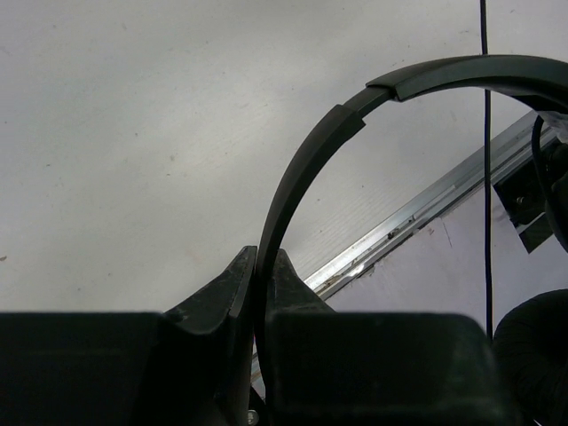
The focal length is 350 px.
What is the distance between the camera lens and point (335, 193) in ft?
1.403

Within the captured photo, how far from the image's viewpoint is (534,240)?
48.9cm

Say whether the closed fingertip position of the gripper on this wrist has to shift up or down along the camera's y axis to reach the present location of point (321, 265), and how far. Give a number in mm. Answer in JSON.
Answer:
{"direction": "down", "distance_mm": 43}

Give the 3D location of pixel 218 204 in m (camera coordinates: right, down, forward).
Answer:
(-0.067, -0.014, 0.399)

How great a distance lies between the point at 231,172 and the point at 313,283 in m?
0.165

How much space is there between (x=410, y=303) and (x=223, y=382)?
16.98 inches

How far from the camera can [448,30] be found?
18.08 inches

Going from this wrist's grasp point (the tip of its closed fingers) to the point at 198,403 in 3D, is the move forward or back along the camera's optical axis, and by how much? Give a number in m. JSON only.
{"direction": "back", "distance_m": 0.093}

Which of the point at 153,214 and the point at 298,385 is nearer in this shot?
the point at 298,385

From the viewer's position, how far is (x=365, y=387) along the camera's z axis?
29mm

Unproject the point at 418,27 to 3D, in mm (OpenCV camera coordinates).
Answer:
(184, -246, 450)

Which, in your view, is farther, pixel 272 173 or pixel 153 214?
pixel 272 173

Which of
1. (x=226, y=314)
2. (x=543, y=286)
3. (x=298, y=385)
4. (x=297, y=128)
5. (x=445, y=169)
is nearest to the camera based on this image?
(x=298, y=385)

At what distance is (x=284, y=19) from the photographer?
0.415m

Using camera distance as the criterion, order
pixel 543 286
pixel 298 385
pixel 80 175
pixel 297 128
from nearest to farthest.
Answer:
pixel 298 385, pixel 80 175, pixel 297 128, pixel 543 286

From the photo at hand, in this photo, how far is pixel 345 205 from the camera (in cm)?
43.0

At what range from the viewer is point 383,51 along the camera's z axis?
440 millimetres

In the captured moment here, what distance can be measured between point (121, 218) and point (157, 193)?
47 mm

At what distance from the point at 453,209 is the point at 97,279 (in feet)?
1.453

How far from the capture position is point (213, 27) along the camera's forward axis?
0.398 meters

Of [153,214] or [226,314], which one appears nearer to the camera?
[226,314]

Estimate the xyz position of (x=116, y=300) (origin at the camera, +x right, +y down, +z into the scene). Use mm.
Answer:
(-175, 91, 377)

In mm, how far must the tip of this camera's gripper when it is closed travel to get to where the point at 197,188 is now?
264

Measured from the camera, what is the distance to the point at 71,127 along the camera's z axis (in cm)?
36.8

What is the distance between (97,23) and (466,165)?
0.479 metres

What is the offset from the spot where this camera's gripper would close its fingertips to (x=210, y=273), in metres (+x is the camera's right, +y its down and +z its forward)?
(-0.071, 0.049, 0.248)

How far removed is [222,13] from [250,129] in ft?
0.449
